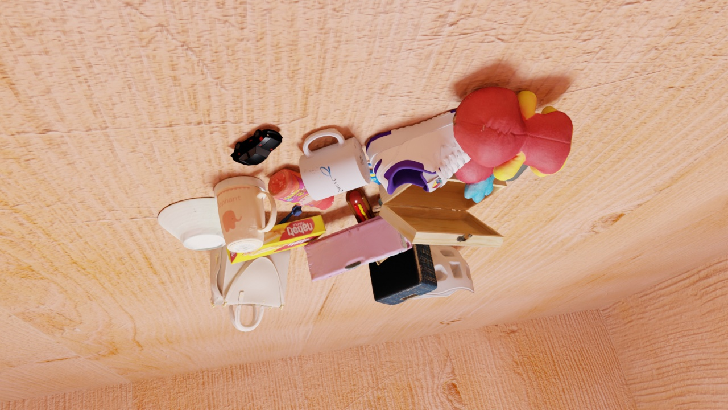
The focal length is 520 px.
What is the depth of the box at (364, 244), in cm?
111.7
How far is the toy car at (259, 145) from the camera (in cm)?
83.1
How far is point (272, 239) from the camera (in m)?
1.10
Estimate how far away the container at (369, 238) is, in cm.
120.7
